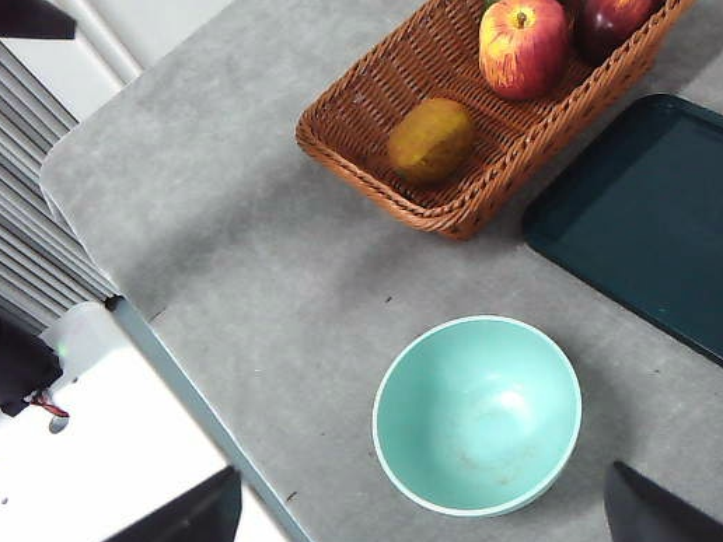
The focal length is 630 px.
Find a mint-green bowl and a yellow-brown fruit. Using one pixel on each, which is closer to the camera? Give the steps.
Mint-green bowl: at (477, 415), depth ~ 41.0 cm
Yellow-brown fruit: at (430, 137), depth ~ 46.9 cm
Depths: 41.0 < 46.9
Closer: mint-green bowl
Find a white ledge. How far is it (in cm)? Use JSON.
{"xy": [118, 461], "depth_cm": 47.8}
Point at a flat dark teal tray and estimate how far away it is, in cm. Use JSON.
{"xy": [720, 237], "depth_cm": 41.7}
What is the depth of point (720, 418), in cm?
36.7
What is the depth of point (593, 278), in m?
0.430
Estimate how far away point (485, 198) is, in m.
0.424
